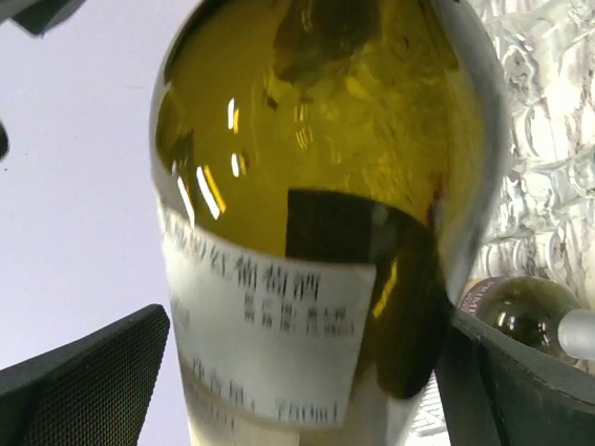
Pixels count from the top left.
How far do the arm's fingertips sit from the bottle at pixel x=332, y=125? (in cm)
around 9.0 cm

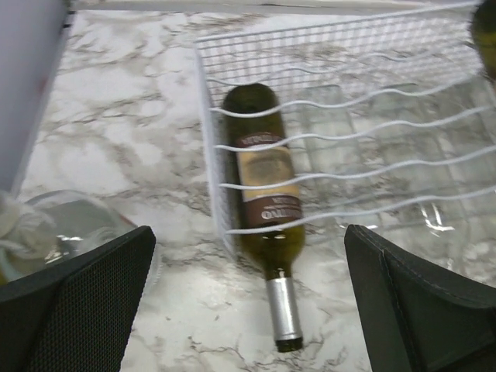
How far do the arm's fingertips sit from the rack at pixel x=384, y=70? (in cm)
around 43.6 cm

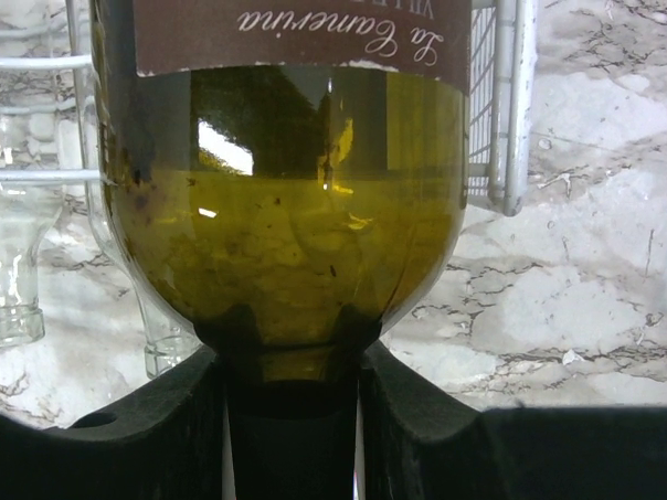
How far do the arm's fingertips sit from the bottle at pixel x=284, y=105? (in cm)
around 8.2 cm

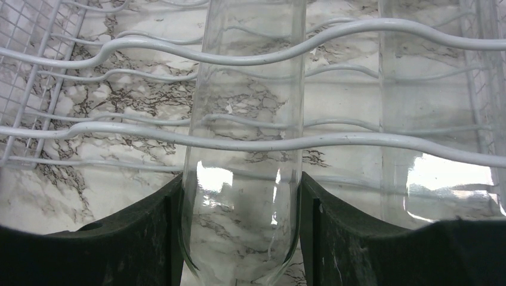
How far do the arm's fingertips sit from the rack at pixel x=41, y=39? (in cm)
around 30.6 cm

